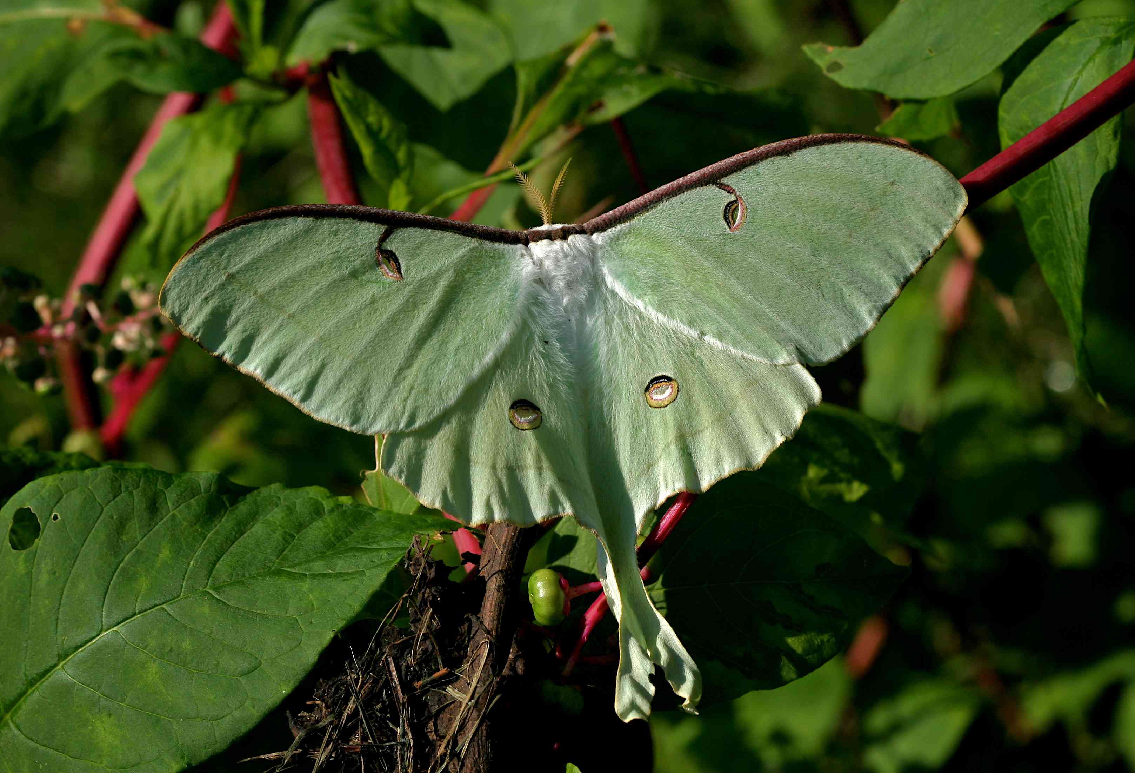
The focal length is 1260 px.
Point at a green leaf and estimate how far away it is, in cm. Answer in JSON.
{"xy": [764, 586], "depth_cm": 16.8}
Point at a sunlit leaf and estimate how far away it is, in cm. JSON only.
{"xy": [189, 176], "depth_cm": 22.0}
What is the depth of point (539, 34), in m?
0.256
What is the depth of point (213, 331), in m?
0.149
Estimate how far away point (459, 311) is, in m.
0.160
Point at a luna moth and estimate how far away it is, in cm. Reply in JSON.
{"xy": [580, 338], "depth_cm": 16.8}
